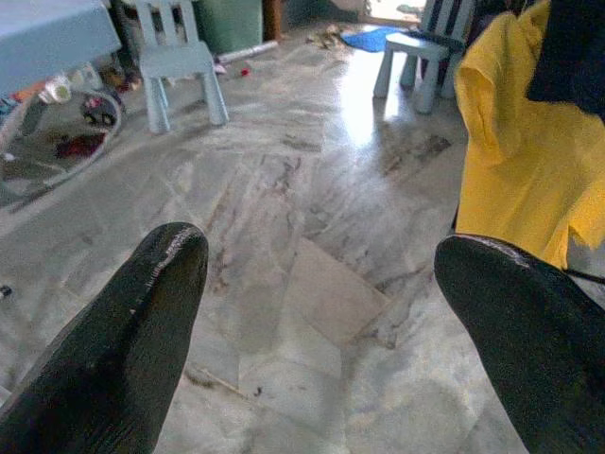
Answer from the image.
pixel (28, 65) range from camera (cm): 31
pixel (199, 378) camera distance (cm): 82
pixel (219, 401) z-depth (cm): 79
